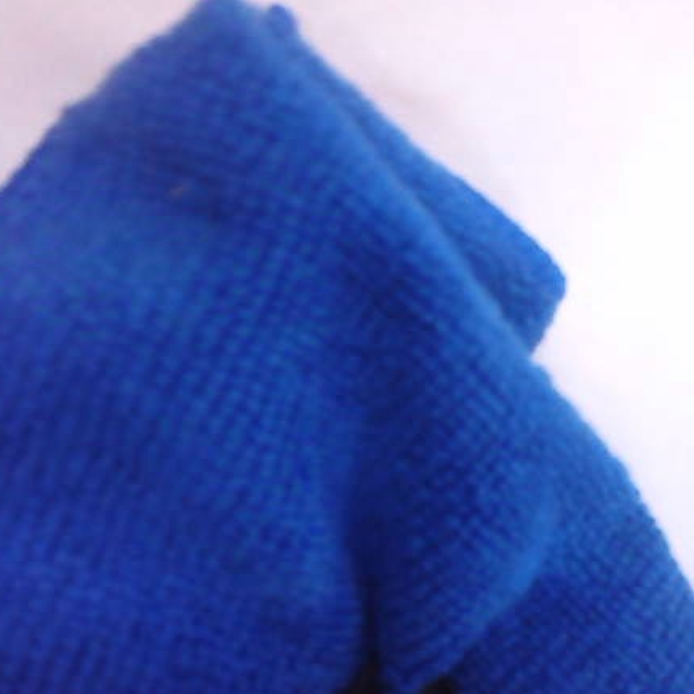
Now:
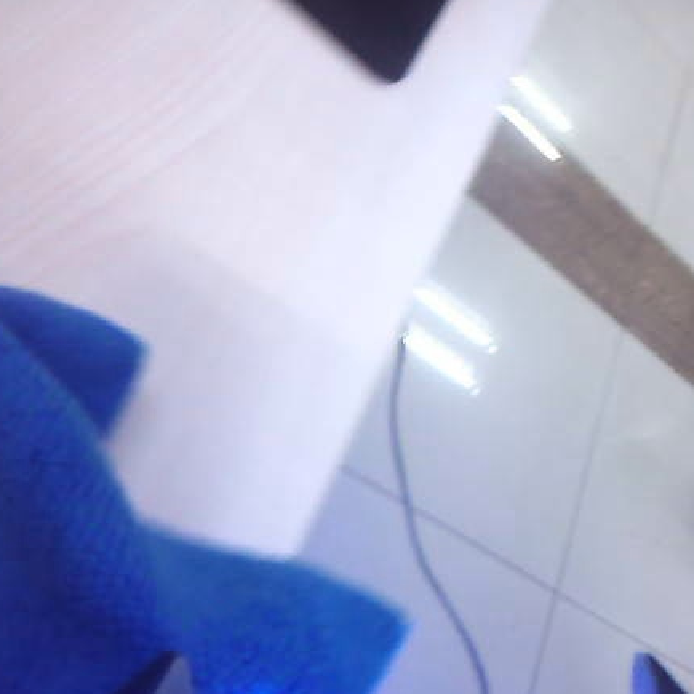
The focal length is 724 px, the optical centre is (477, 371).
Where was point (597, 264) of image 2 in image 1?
out of view
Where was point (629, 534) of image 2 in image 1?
out of view
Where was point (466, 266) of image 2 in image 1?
hidden
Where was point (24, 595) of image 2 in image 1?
moved
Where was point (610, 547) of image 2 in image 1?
out of view
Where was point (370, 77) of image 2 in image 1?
out of view
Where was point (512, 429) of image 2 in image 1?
out of view
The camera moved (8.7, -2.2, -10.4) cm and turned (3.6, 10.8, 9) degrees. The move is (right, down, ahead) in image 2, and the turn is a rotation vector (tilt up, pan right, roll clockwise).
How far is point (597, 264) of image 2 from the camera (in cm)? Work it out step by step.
In image 1: out of view, so can't triangulate
Depth ≈ 157.6 cm
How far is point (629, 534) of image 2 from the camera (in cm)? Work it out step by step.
In image 1: out of view, so can't triangulate
Depth ≈ 142.1 cm
